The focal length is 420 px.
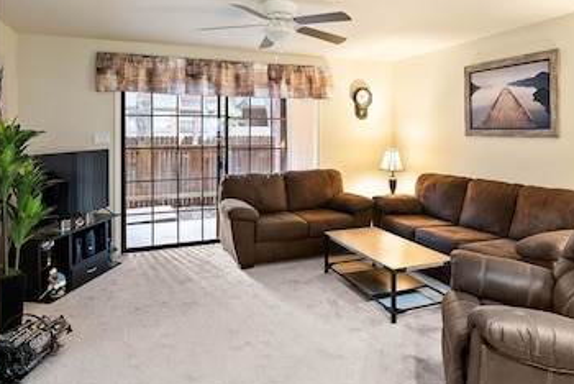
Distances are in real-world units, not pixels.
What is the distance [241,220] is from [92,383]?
6.89 ft

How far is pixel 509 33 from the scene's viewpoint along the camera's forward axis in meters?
4.02

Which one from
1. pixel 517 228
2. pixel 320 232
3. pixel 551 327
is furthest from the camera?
pixel 320 232

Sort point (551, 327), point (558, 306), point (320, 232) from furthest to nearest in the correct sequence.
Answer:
point (320, 232), point (558, 306), point (551, 327)

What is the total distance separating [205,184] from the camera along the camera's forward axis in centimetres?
535

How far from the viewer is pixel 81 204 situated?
4037mm

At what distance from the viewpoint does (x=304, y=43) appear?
467cm

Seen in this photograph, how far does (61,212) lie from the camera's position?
382 cm

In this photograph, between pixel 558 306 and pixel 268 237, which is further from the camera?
pixel 268 237

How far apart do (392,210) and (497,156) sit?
4.17 feet

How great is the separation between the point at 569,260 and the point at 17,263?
3597mm

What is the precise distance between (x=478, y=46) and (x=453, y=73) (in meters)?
0.43

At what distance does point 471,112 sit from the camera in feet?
14.9

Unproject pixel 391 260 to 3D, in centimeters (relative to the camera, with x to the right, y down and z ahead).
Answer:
(81, 49, 328)

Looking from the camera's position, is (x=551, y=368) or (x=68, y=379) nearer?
(x=551, y=368)

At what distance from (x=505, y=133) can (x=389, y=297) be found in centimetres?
212

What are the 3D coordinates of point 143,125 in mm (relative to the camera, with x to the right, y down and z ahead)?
(-1711, -832, 4949)

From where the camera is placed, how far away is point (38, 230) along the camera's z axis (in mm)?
3667

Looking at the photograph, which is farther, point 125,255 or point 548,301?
point 125,255

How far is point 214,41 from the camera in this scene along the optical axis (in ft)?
15.0

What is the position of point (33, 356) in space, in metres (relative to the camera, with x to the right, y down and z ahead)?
(-1.44, 0.91, 2.54)

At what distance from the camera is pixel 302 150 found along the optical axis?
5688 millimetres

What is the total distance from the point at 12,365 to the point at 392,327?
2328 mm
